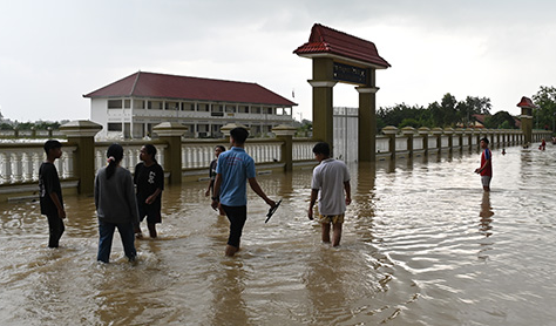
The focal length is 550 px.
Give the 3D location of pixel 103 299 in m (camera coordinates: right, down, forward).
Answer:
(-1.70, 1.34, 5.63)

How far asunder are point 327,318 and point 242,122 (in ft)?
214

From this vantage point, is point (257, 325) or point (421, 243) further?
point (421, 243)

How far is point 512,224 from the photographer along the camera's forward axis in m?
9.37

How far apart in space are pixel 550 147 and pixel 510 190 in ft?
133

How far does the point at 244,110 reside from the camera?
242 ft

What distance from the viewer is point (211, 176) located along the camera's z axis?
1085cm

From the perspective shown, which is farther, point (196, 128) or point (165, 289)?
point (196, 128)

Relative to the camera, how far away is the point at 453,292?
18.4 feet

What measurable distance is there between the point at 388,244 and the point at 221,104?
63447 millimetres

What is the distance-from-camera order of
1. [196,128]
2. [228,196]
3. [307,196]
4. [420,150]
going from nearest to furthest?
[228,196] < [307,196] < [420,150] < [196,128]

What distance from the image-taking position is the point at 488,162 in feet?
44.7

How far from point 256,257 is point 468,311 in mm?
3002

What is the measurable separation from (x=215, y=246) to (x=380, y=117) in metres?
68.5

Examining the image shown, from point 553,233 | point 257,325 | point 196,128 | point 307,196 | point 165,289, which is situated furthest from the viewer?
point 196,128

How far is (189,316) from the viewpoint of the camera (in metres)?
5.14

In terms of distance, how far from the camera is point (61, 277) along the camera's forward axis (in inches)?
253

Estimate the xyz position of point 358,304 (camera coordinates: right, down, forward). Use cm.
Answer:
(79, 138, 537)

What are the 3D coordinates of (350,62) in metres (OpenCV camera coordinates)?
(3.12, -4.33, 23.35)

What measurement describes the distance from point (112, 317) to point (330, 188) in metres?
3.36

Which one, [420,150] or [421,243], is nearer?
[421,243]

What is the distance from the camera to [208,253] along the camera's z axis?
7.48 m

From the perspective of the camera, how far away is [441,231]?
347 inches
